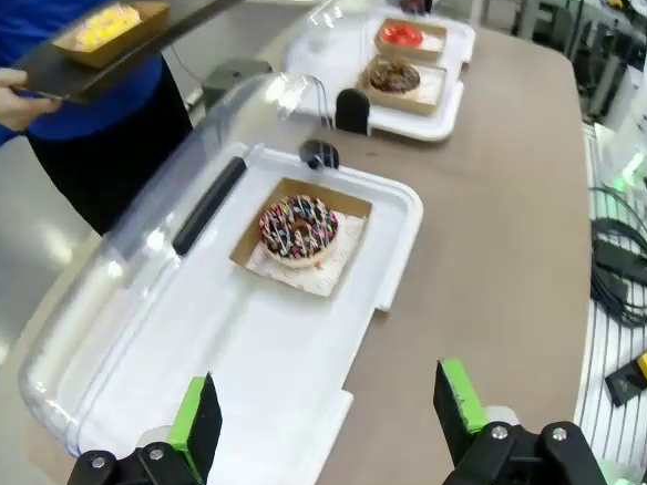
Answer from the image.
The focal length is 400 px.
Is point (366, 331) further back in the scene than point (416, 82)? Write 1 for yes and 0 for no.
0
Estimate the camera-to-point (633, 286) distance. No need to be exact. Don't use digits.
sixty centimetres
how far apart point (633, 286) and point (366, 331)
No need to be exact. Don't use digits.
fifty-seven centimetres
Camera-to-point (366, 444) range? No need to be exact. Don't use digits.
thirty-seven centimetres
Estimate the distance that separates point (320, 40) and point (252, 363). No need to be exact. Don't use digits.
forty-six centimetres
